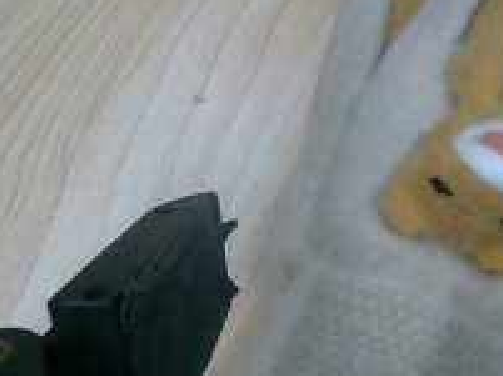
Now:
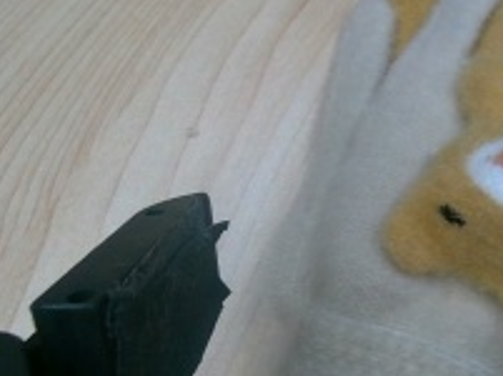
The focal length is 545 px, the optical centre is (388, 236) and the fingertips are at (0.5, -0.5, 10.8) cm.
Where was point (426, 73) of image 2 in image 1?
[420, 57]
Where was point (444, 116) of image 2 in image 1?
[435, 98]
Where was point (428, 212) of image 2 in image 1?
[420, 183]
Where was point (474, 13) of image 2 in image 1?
[464, 2]
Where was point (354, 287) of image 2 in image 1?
[354, 244]
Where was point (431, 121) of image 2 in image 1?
[424, 102]
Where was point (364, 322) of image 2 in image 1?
[362, 274]
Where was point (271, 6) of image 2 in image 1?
out of view
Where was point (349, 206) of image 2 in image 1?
[350, 174]
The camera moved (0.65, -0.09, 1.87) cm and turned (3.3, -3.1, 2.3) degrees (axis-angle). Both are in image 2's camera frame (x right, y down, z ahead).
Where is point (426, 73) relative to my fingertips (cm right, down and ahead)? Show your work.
Match in image 1: (420, 57)
Lens distortion: small
With the camera's turn undone = (420, 57) rotated by (-3.3, 3.1, -2.3) degrees = (442, 89)
Disparity in x = 442 - 426 = 16 px
Pixels from centre = 442 - 388 = 54 px
Depth = (focal length * move right - pixels from centre * move ahead) / disparity = (545 * 0.65 - 54 * 1.87) / 16 = (354.25 - 100.98) / 16 = 253.27 / 16 = 15.8 cm
Right of the camera = (x - centre x) * depth / focal length = (426 - 388) * 15.8 / 545 = 1.1 cm
Down from the camera = (y - centre y) * depth / focal length = (73 - 236) * 15.8 / 545 = -4.7 cm
Offset = (right, down, depth) - fingertips = (1.1, -4.7, 15.8) - (0.5, -0.5, 10.8) = (0.6, -4.2, 5.0) cm
Would the fingertips close on that exact spot? no
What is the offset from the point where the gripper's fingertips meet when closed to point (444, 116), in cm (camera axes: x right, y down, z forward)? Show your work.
Match in image 1: (435, 98)
Lens distortion: small
With the camera's turn undone = (435, 98) rotated by (-3.3, 3.1, -2.3) degrees = (459, 128)
Disparity in x = 459 - 444 = 15 px
Pixels from centre = 459 - 388 = 71 px
Depth = (focal length * move right - pixels from centre * move ahead) / disparity = (545 * 0.65 - 71 * 1.87) / 15 = (354.25 - 132.77) / 15 = 221.48 / 15 = 14.8 cm
Right of the camera = (x - centre x) * depth / focal length = (444 - 388) * 14.8 / 545 = 1.5 cm
Down from the camera = (y - centre y) * depth / focal length = (116 - 236) * 14.8 / 545 = -3.3 cm
Offset = (right, down, depth) - fingertips = (1.5, -3.3, 14.8) - (0.5, -0.5, 10.8) = (1.0, -2.8, 4.0) cm
Would the fingertips close on that exact spot? no
